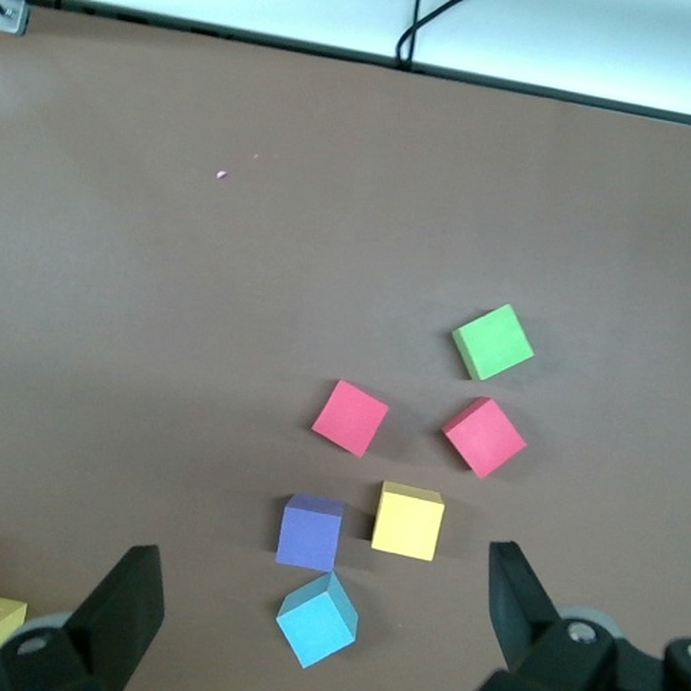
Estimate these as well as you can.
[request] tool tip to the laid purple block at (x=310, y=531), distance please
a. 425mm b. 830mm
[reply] a. 425mm
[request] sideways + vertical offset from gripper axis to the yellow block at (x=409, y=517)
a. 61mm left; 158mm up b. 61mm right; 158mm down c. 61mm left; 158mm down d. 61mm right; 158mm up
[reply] b. 61mm right; 158mm down
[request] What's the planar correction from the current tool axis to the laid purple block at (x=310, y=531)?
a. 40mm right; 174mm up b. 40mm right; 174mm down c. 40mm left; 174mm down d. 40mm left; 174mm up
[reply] c. 40mm left; 174mm down
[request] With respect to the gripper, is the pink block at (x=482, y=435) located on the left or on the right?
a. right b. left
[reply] a. right
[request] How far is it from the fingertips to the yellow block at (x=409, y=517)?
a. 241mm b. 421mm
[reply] b. 421mm
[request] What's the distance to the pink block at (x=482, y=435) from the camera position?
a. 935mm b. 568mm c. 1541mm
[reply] b. 568mm
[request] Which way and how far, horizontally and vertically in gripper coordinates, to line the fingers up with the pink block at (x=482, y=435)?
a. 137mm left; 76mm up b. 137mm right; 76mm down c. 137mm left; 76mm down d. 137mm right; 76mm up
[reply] b. 137mm right; 76mm down
